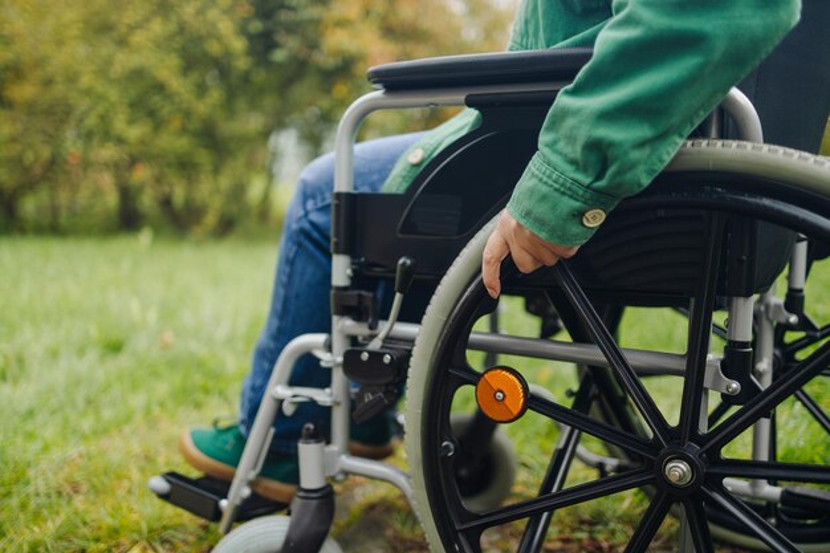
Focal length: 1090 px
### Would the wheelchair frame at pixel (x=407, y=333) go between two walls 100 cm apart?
Yes.

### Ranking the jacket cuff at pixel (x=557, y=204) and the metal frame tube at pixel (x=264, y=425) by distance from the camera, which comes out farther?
The metal frame tube.

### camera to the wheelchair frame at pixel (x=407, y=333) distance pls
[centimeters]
About 115.3 cm.

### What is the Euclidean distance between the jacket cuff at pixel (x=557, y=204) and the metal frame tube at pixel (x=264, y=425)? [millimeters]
About 482 mm.

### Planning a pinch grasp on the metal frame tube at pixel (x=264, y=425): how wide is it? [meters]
About 0.020 m.

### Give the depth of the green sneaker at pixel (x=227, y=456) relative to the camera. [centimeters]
About 134.6 cm.

